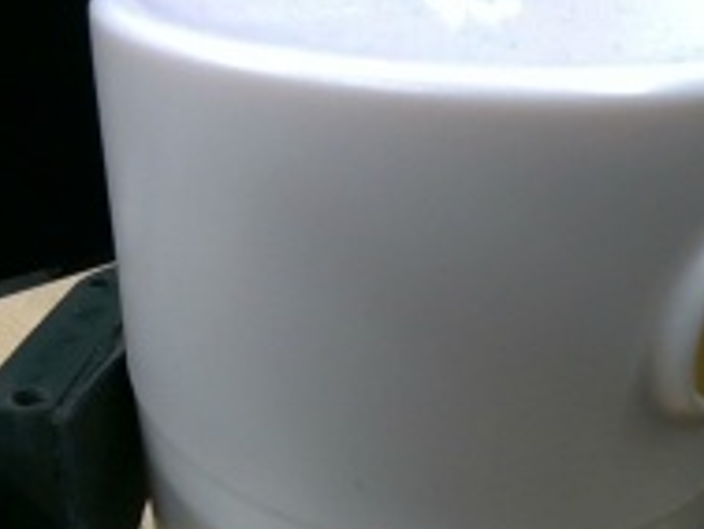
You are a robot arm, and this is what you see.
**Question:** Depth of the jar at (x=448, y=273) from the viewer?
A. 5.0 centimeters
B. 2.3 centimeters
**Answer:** A

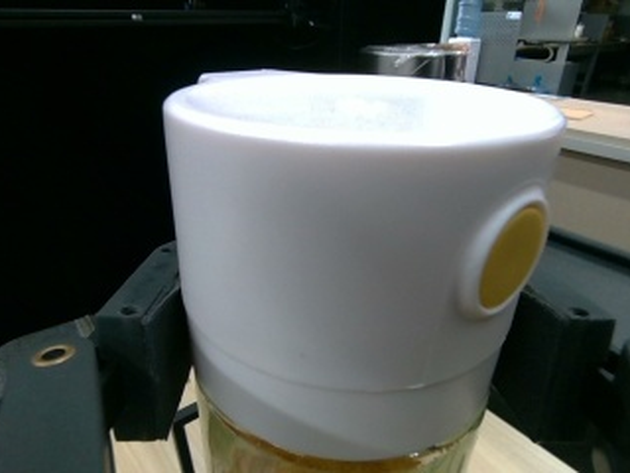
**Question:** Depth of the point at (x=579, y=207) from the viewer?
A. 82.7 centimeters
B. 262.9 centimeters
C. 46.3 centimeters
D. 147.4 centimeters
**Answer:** D

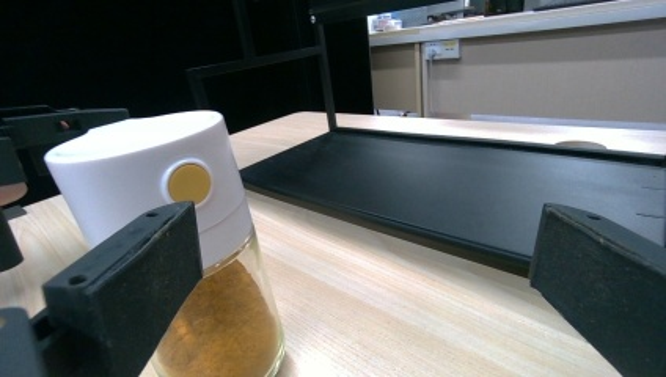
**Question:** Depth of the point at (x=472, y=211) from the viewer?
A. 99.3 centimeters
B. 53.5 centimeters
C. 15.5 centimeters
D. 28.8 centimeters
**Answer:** D

